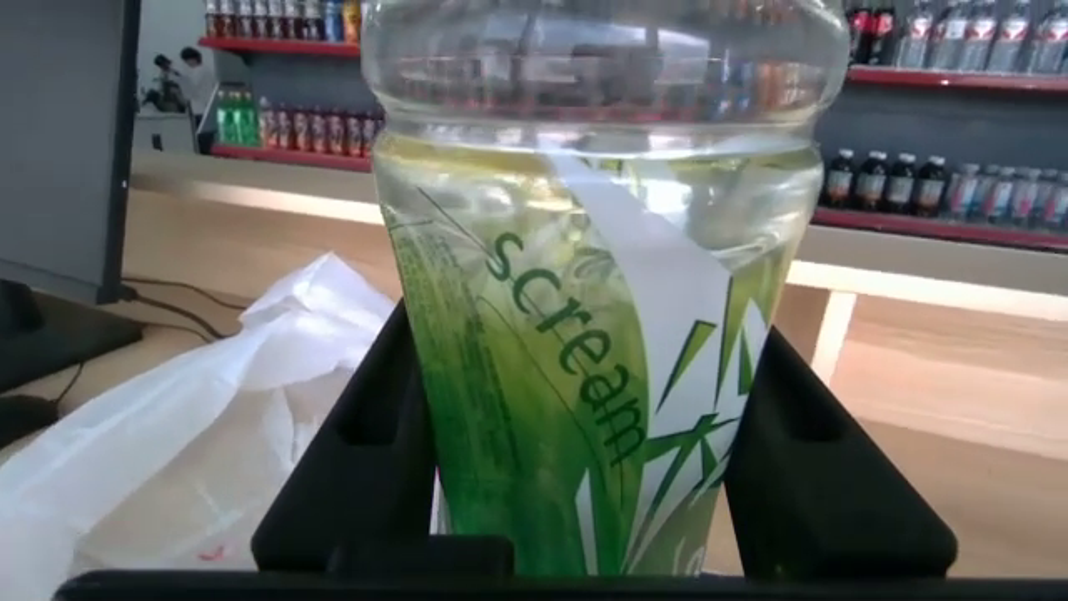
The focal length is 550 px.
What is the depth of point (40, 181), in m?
0.414
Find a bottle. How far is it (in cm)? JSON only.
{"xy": [903, 172], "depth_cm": 161.5}
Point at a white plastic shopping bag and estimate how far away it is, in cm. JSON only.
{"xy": [139, 489], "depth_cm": 33.4}
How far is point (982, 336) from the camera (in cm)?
42.5
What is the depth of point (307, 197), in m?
0.500
